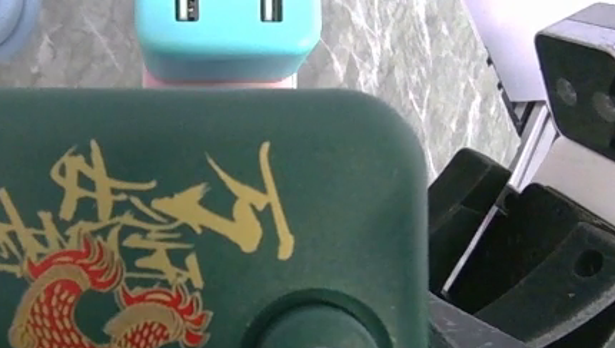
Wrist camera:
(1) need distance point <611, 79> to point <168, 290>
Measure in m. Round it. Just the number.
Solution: 0.17
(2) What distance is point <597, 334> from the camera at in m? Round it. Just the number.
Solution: 0.17
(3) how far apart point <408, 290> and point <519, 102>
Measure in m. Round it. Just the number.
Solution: 0.58
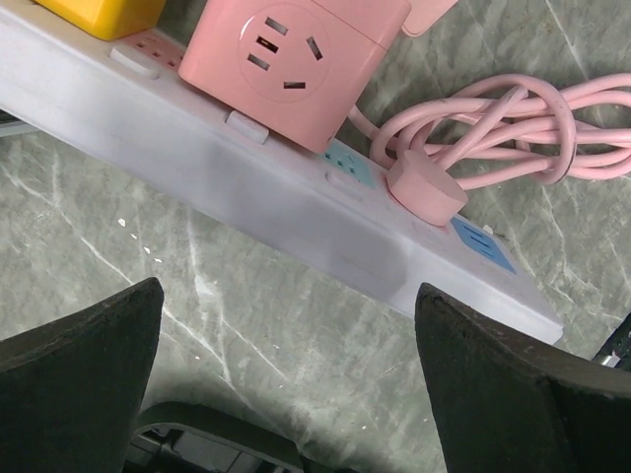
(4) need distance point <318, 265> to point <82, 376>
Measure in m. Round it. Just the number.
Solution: 0.08
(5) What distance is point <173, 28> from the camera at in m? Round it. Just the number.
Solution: 0.22
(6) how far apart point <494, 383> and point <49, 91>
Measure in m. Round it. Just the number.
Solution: 0.14
